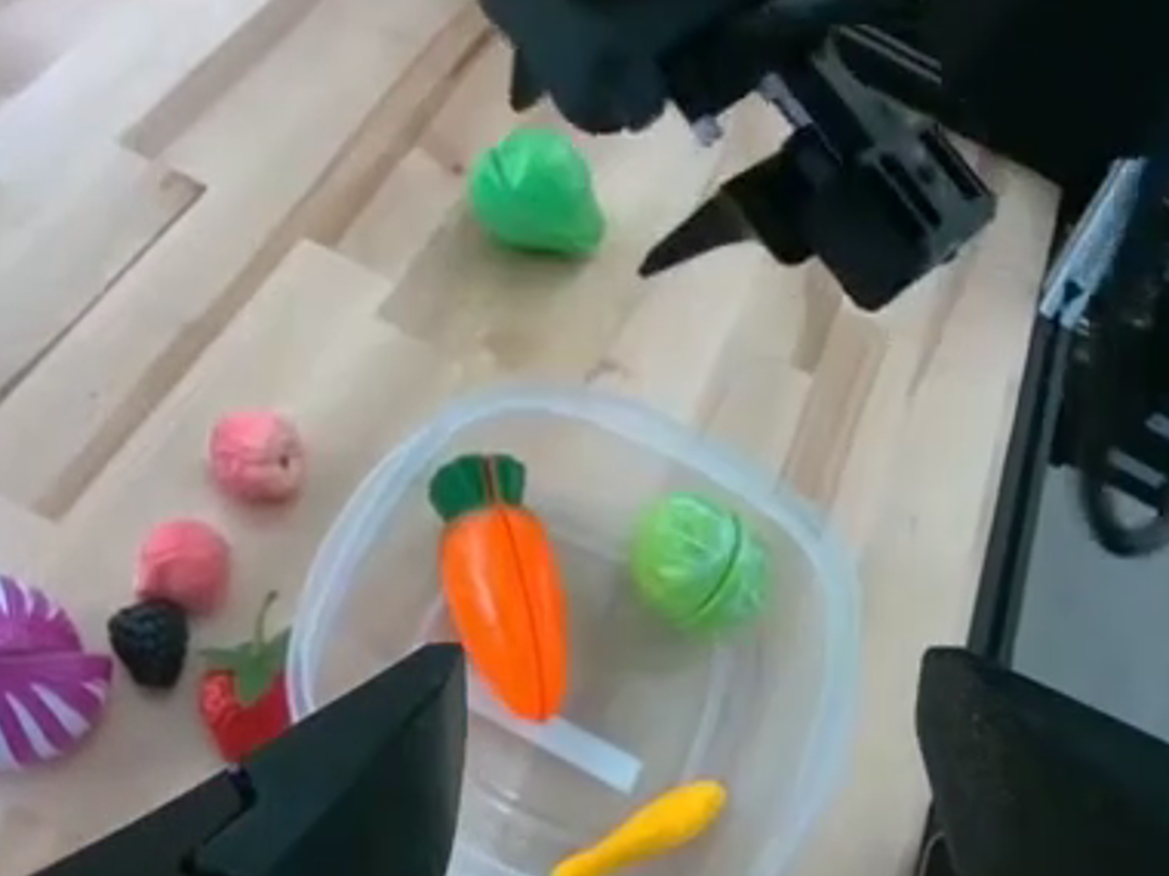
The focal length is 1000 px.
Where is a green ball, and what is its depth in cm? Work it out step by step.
Position in the image: (696, 560)
Edges: (629, 562), (767, 562)
Apparent size = 767 - 629 = 138 px
Real size ≈ 4.7 cm
Distance = focal length × real size / apparent size = 1000 × 4.7 / 138 = 34.1 cm
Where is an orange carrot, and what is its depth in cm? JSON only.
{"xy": [509, 594], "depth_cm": 31.8}
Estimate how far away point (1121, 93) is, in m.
0.158
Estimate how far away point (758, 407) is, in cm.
43.3
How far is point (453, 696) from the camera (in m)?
0.096
